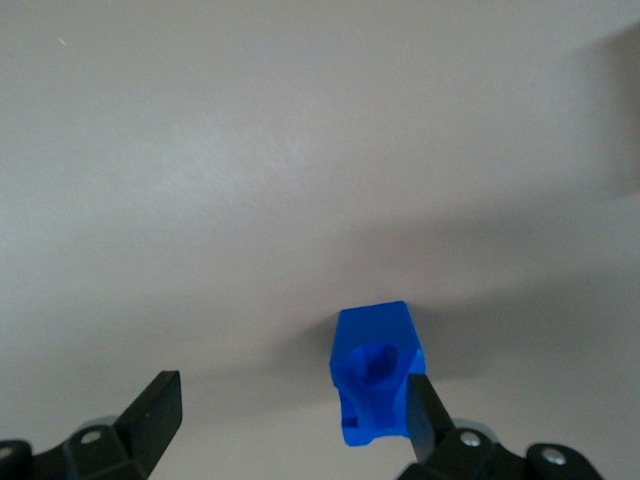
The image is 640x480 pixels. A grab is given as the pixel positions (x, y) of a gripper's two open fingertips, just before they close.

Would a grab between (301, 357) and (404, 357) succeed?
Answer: No

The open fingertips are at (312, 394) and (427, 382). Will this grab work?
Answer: Yes

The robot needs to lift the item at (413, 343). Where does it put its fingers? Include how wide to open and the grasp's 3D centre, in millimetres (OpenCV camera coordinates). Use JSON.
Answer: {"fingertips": [[314, 377], [417, 373]], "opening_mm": 55, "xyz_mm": [22, 73, 206]}

